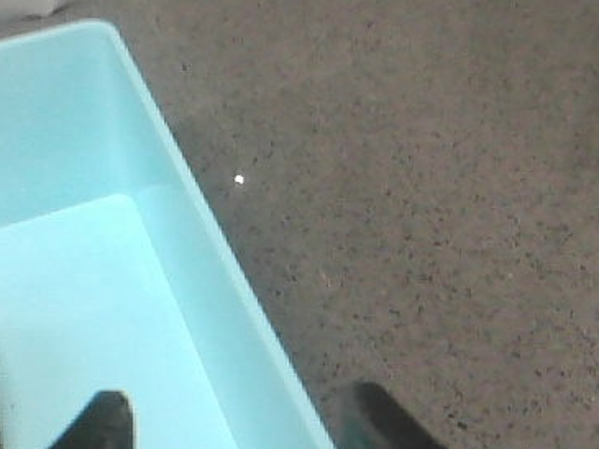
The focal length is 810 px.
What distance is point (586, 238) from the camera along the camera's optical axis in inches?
15.94

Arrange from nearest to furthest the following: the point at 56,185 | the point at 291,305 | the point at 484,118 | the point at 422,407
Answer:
the point at 422,407 < the point at 291,305 < the point at 56,185 < the point at 484,118

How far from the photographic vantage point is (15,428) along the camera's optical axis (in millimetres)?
329

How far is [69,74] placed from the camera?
366 mm

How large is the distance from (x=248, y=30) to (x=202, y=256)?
0.987 ft

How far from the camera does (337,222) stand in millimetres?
418

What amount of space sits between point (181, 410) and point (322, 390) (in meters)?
0.06

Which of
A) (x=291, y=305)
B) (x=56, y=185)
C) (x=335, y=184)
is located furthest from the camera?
(x=335, y=184)

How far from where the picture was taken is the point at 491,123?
471mm

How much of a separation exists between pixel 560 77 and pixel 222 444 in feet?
1.02

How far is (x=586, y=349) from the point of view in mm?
357

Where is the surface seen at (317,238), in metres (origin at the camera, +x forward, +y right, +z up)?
(0.409, 0.009, -0.007)

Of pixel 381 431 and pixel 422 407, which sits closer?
pixel 381 431

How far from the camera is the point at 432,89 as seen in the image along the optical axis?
0.50 meters

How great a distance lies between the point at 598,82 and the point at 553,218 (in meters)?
0.12

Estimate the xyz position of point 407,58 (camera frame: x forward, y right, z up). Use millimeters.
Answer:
(521, 67, 104)

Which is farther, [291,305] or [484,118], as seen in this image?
[484,118]

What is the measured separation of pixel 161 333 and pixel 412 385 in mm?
112

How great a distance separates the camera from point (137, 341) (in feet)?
1.17

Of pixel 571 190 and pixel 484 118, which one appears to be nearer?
pixel 571 190

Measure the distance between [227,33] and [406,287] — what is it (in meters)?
0.25

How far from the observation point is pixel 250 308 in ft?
0.79

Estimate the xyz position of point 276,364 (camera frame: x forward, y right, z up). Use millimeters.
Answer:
(225, -6, -39)
